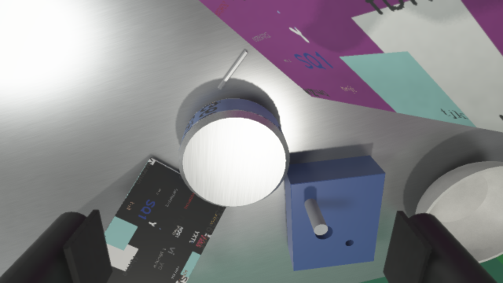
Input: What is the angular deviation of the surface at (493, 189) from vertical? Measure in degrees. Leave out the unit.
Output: 57
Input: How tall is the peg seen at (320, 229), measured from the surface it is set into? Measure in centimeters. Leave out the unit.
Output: 3.1
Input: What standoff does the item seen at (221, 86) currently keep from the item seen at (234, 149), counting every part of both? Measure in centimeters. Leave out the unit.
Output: 0.7
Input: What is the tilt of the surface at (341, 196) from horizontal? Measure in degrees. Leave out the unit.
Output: 0
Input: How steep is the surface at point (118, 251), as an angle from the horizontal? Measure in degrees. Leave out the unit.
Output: 32
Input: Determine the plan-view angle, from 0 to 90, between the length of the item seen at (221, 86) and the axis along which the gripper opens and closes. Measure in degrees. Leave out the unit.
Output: 53
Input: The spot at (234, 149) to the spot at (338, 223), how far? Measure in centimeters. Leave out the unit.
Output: 12.0
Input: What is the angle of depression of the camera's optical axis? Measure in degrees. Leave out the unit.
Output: 63
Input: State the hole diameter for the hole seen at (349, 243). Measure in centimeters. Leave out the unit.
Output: 0.8
